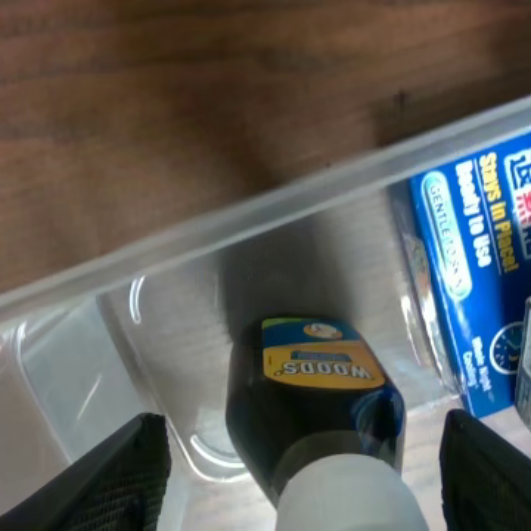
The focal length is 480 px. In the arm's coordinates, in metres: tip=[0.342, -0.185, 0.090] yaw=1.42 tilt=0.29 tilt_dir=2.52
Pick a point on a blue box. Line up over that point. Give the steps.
Blue box: pixel (493, 199)
Spot straight below the gripper: (266, 346)
Gap right in the image ~ 0.076 m
Gap up in the image ~ 0.043 m
Image right, in the arm's axes = (cos(yaw), sin(yaw)) = (cos(1.42), sin(1.42)) = (0.150, 0.989)
Image up, in the arm's axes = (-sin(yaw), cos(yaw)) = (-0.989, 0.150)
Move = gap right * image right + gap up * image up = 0.076 * (0.150, 0.989) + 0.043 * (-0.989, 0.150) = (-0.031, 0.082) m
New position = tip + move = (0.342, -0.185) + (-0.031, 0.082) = (0.311, -0.103) m
Length of the move = sqrt((-0.031)**2 + 0.082**2) = 0.088 m
Already lined up (within 0.02 m)? 0.088 >= 0.02, so no
